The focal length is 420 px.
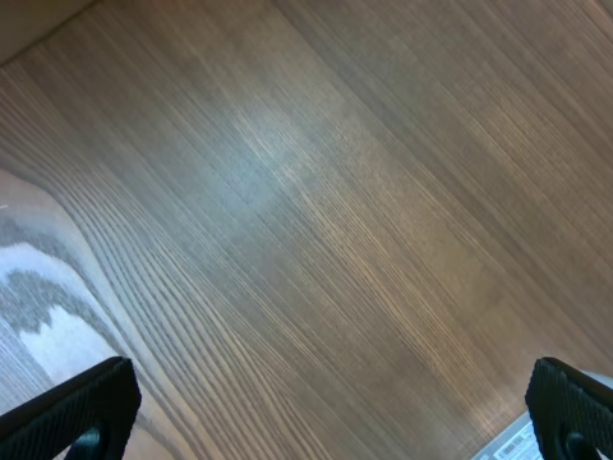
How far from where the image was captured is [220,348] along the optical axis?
38.5cm

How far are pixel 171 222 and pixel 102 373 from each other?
32.2 cm

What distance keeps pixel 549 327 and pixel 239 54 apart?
15.90 inches

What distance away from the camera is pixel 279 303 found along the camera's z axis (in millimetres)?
388

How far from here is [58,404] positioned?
2.88 inches

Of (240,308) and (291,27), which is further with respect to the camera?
(291,27)

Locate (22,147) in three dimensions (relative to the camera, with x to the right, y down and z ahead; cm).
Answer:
(-26.3, -7.6, 40.2)

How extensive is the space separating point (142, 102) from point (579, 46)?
0.45 m

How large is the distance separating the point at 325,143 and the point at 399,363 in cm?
22.0

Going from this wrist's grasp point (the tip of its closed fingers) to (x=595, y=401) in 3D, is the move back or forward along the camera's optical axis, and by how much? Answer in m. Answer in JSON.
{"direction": "back", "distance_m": 0.027}

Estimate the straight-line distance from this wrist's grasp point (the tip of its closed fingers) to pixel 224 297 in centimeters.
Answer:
30.6

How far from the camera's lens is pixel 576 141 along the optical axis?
402 mm

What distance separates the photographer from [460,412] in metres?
0.38

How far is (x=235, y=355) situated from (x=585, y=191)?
0.38m

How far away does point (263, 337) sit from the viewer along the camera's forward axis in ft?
1.26

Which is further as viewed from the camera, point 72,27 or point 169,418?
point 72,27

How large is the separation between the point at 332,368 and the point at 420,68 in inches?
12.04

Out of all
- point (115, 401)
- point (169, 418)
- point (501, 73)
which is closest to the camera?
point (115, 401)

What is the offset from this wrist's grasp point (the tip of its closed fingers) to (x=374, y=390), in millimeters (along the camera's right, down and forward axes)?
(58, 115, 286)

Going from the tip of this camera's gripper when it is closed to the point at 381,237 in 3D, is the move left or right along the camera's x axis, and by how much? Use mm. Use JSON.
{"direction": "right", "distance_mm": 66}

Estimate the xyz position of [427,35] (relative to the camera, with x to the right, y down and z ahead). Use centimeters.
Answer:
(12.3, -19.8, 41.2)

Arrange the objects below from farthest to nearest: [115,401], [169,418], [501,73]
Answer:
[501,73]
[169,418]
[115,401]

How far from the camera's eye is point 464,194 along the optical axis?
397 millimetres

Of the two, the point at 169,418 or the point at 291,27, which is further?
the point at 291,27

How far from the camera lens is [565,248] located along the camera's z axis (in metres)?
0.39

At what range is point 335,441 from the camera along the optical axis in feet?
1.24

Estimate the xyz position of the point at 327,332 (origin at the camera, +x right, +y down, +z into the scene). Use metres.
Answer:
(0.020, 0.096, 0.386)
